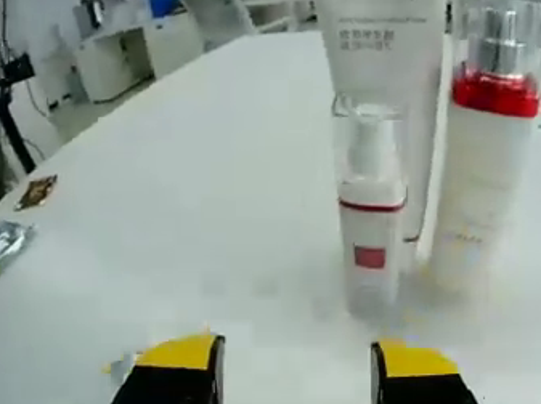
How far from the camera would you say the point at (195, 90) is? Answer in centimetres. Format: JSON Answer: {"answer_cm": 56.2}
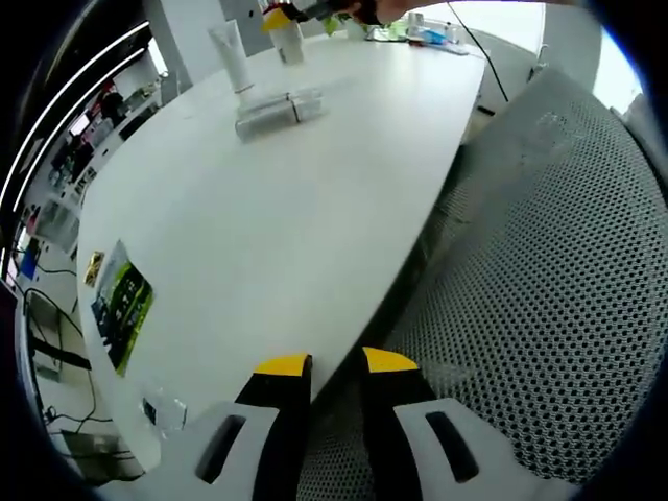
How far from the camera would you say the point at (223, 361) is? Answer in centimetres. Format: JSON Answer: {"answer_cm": 12.6}
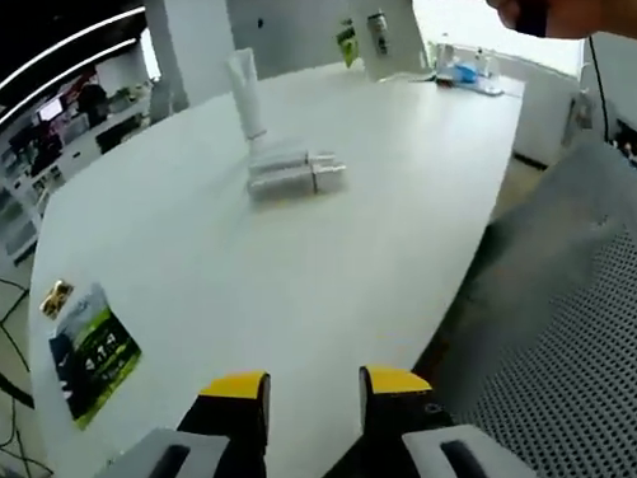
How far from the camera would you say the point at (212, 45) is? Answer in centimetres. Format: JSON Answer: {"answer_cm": 214.9}
